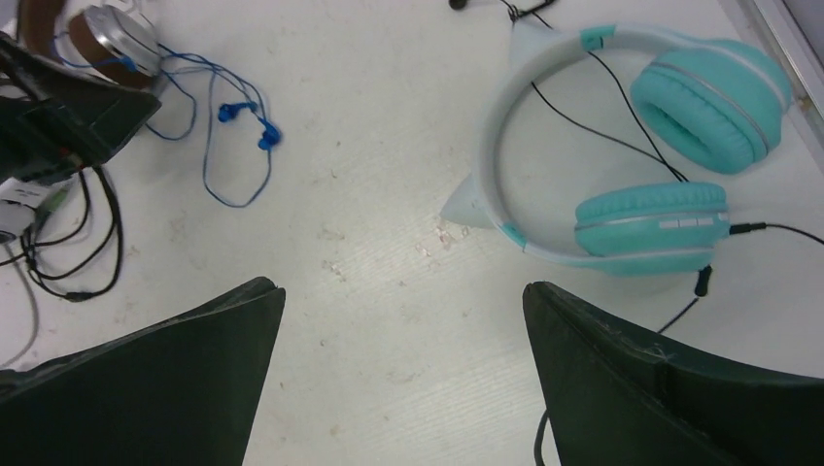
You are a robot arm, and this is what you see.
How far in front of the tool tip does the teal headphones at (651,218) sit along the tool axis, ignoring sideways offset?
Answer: 8.1 cm
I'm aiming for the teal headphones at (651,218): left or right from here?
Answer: right
